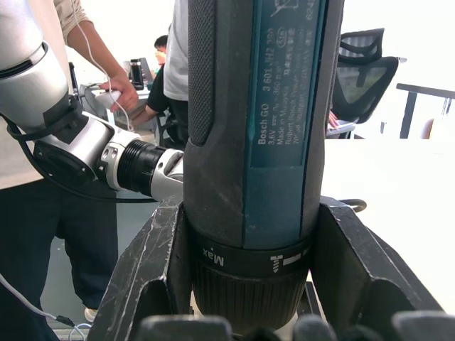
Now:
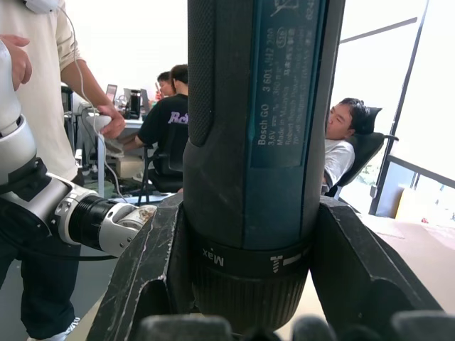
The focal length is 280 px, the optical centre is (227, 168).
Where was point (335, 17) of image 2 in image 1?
on the gripper
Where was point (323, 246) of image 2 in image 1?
on the gripper
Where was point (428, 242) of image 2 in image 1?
out of view
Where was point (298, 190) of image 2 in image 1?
on the gripper
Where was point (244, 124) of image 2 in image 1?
on the gripper
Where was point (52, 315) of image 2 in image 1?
[102, 287]
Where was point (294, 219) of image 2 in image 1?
on the gripper
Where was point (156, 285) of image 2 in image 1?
on the gripper
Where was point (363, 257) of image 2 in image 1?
on the gripper
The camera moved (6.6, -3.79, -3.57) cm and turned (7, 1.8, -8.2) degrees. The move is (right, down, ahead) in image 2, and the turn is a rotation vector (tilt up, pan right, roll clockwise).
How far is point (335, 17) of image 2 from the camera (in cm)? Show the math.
Same point in image 1: it moves with the camera, so can't triangulate
Depth by eye ≈ 5.8 cm
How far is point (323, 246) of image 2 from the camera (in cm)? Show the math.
Same point in image 1: it moves with the camera, so can't triangulate
Depth by eye ≈ 7.5 cm
